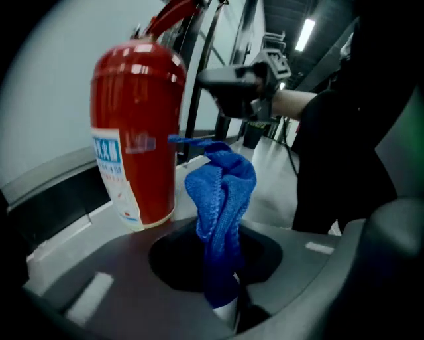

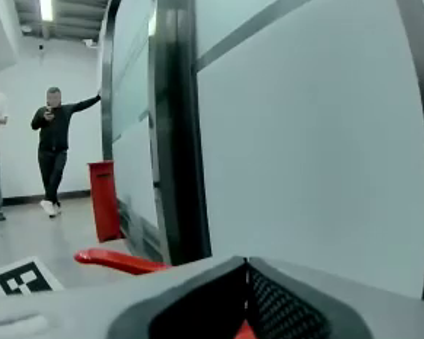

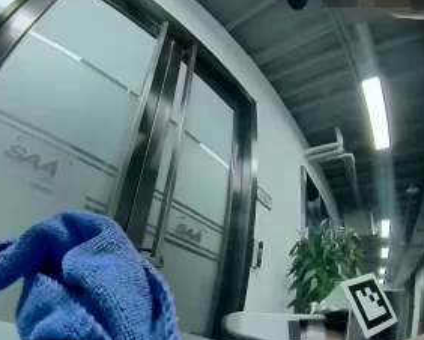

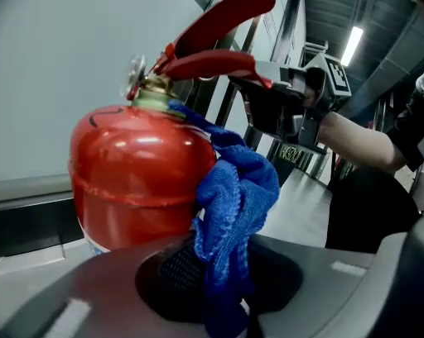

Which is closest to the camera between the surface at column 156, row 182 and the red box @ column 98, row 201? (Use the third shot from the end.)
Pretty sure it's the surface at column 156, row 182.
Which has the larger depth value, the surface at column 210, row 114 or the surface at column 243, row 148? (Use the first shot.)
The surface at column 243, row 148 is more distant.
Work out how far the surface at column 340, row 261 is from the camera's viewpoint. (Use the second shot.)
The surface at column 340, row 261 sits about 31.5 cm away.
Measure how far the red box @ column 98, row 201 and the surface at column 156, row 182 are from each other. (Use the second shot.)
Best guess: 107.5 cm.
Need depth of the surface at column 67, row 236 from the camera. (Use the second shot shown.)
It's roughly 174.2 cm from the lens.
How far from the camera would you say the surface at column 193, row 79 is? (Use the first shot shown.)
Its depth is about 44.1 cm.
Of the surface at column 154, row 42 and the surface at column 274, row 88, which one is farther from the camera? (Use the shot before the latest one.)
That would be the surface at column 274, row 88.
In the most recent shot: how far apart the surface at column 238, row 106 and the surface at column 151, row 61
Somewhere around 59.1 cm.
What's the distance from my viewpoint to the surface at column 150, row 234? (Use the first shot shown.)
Close to 6.1 cm.
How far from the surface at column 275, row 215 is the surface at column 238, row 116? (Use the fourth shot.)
76.5 cm or so.
